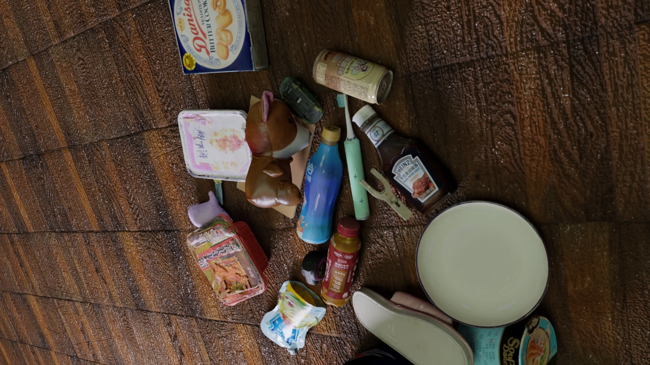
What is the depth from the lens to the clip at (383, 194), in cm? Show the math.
Edges: (363, 179), (407, 220)
Actual span across the line of sight ≈ 10.0 cm
Span in pixels = sqrt((407 - 363)^2 + (220 - 179)^2) = 60 px
Focal length ≈ 470 px
Distance from the camera = focal length * actual span / span in pixels = 470 * 10.0 / 60 = 78.3 cm
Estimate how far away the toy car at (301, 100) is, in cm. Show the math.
Edges: (281, 81), (319, 119)
Actual span across the line of sight ≈ 9.3 cm
Span in pixels = sqrt((319 - 281)^2 + (119 - 81)^2) = 54 px
Distance from the camera = focal length * actual span / span in pixels = 470 * 9.3 / 54 = 80.9 cm
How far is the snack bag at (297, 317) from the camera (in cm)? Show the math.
Edges: (310, 289), (275, 342)
Actual span across the line of sight ≈ 13.9 cm
Span in pixels = sqrt((310 - 275)^2 + (342 - 289)^2) = 64 px
Distance from the camera = focal length * actual span / span in pixels = 470 * 13.9 / 64 = 102.1 cm
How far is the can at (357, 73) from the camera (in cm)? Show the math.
Edges: (313, 63), (390, 89)
Actual span across the line of sight ≈ 12.6 cm
Span in pixels = sqrt((390 - 313)^2 + (89 - 63)^2) = 81 px
Distance from the camera = focal length * actual span / span in pixels = 470 * 12.6 / 81 = 73.1 cm
